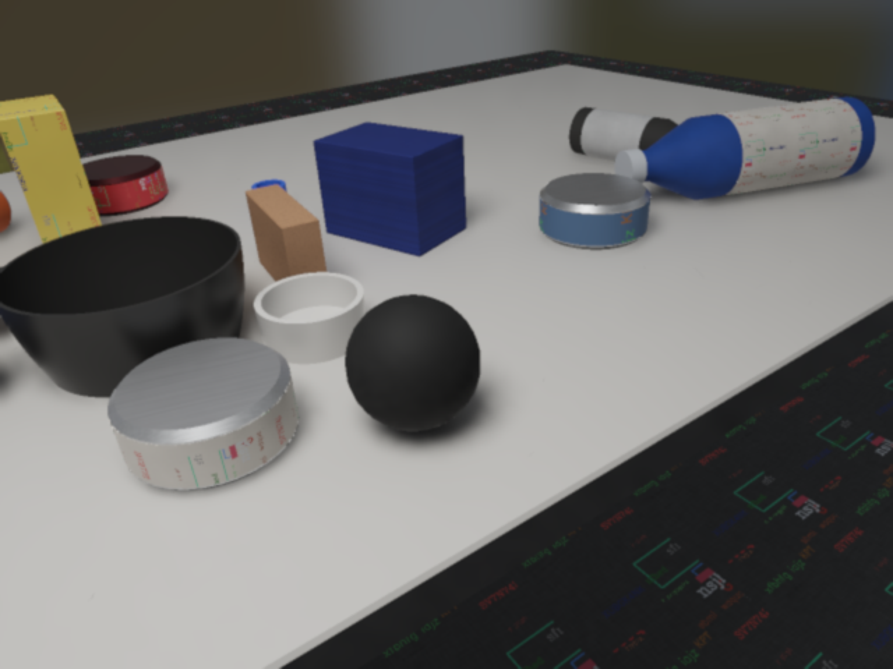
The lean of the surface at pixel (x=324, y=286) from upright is 2 deg.
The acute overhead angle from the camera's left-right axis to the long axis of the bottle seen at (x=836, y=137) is 16 deg.
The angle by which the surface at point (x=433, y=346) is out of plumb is 42 deg.
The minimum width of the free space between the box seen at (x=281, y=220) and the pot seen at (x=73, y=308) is 26 millimetres.
